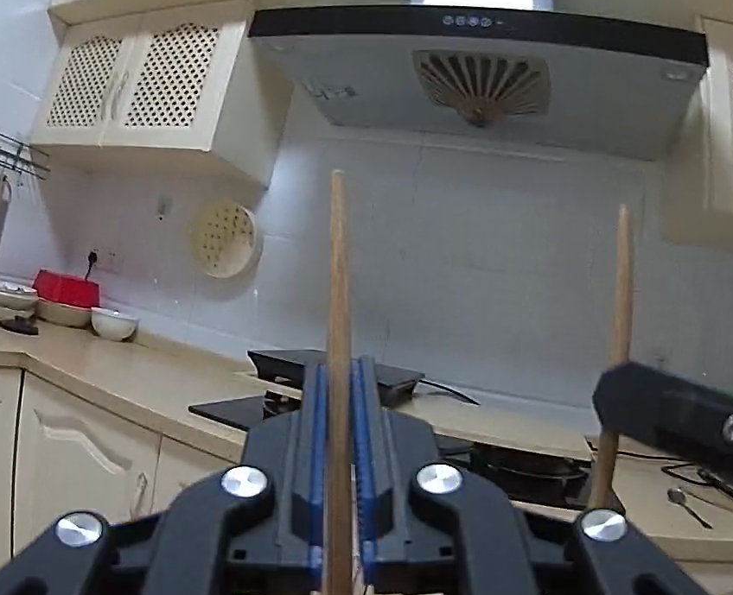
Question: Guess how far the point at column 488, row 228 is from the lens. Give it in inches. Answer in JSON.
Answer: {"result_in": 51.6}

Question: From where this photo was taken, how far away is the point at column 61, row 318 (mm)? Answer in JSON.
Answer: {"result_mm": 1442}

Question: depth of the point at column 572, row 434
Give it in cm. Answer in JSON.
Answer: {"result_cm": 95.4}

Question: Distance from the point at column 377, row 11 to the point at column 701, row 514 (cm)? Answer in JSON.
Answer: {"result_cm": 106.9}

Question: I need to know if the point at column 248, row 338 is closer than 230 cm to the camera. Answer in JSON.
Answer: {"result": true}

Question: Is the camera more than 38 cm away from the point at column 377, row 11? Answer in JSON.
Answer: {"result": true}

